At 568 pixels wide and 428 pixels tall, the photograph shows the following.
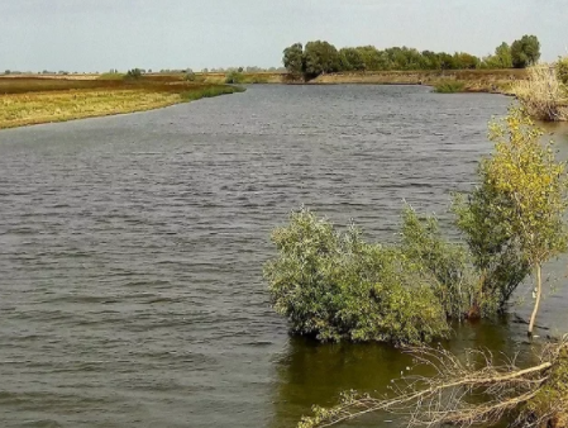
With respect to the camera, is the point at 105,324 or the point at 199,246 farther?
the point at 199,246

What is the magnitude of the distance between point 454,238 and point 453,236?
0.40 m

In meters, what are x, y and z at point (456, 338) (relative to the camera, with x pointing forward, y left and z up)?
(17.89, -3.76, -2.72)

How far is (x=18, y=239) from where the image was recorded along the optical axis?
94.2 ft

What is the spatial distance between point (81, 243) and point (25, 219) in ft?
18.3

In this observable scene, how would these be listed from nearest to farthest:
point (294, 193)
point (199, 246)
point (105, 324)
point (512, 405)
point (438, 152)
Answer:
point (512, 405)
point (105, 324)
point (199, 246)
point (294, 193)
point (438, 152)

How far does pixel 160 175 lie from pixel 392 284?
2887 centimetres

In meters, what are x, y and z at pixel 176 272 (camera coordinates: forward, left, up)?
(23.82, 3.11, -1.70)

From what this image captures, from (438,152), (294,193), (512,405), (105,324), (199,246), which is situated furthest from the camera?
(438,152)

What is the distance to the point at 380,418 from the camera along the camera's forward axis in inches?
566

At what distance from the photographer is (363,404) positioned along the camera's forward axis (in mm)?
14785

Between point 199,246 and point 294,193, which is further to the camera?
point 294,193

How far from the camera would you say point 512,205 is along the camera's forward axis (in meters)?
18.0

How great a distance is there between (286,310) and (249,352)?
4.04 feet

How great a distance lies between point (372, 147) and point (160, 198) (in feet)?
78.8

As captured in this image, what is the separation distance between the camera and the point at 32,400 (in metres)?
15.5

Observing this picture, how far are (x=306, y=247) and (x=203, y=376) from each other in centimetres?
357

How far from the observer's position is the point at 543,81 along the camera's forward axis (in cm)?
7293

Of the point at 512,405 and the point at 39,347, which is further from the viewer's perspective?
the point at 39,347

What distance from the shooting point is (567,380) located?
42.2 ft

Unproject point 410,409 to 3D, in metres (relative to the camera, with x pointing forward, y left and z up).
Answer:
(14.63, -2.26, -3.49)

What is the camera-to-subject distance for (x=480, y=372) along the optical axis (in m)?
14.0

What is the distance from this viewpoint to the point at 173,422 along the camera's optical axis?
570 inches
